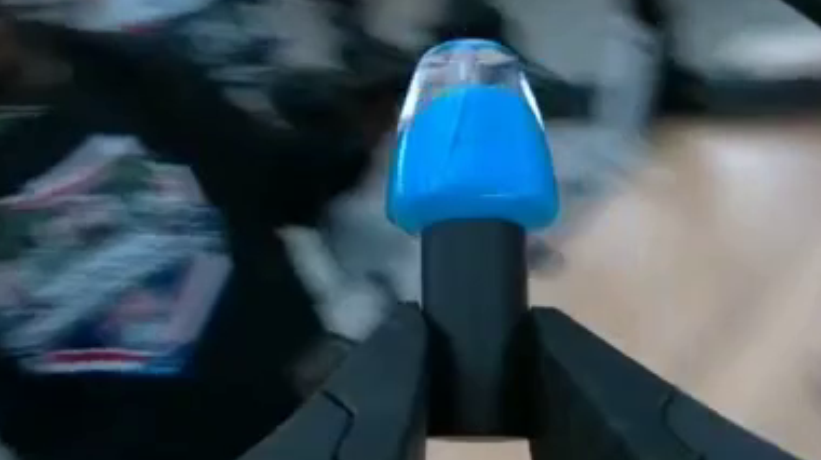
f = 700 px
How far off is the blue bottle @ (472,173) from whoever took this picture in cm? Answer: 10.0cm.
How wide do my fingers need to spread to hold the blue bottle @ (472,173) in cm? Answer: 2.2cm.
